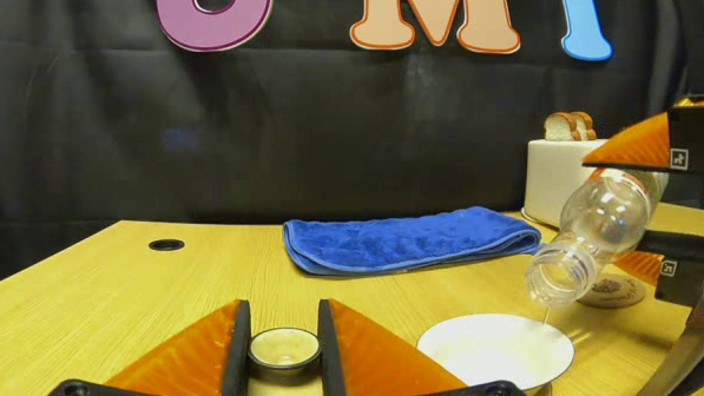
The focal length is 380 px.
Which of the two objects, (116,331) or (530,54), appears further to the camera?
(530,54)

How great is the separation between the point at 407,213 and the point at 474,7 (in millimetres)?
448

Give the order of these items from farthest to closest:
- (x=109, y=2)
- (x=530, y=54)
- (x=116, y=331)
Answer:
(x=530, y=54)
(x=109, y=2)
(x=116, y=331)

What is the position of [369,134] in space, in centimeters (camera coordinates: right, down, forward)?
(3.1, -11.9, 62.7)

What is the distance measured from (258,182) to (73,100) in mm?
385

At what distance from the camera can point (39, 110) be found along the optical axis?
486 mm

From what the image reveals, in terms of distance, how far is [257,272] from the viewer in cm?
43.0

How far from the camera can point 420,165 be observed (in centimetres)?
65.0

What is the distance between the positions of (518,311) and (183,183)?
1.836 feet

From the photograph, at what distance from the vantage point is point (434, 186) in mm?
664

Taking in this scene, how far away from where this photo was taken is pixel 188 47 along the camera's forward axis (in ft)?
1.794

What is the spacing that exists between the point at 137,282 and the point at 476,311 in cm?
34.9

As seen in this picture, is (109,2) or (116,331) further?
(109,2)

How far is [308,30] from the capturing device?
22.30 inches

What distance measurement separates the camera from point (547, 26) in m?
0.614

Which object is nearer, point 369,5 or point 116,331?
point 116,331

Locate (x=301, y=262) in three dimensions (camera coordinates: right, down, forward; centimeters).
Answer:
(-5.8, 8.8, 44.4)

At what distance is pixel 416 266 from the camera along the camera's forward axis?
44.7 centimetres

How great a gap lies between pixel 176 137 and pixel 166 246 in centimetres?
23.0

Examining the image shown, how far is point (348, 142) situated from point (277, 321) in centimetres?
39.3

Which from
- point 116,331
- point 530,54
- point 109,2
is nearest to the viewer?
point 116,331

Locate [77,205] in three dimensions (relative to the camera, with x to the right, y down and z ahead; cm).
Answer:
(-50.4, 3.6, 57.0)

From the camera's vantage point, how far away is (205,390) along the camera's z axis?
79mm
